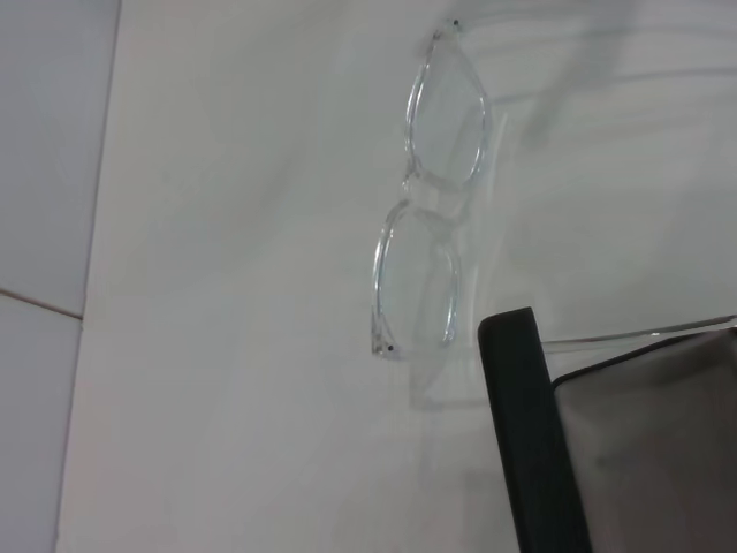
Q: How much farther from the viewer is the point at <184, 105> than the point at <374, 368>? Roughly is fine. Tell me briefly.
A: 19 cm more distance.
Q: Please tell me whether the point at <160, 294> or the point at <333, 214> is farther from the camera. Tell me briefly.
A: Looks like the point at <160, 294>.
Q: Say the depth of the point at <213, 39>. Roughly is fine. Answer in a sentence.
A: It's 51 cm away.
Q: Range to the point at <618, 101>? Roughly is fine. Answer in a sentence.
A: It's roughly 29 cm from the lens.
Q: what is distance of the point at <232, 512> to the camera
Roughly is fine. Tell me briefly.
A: 33 cm, roughly.
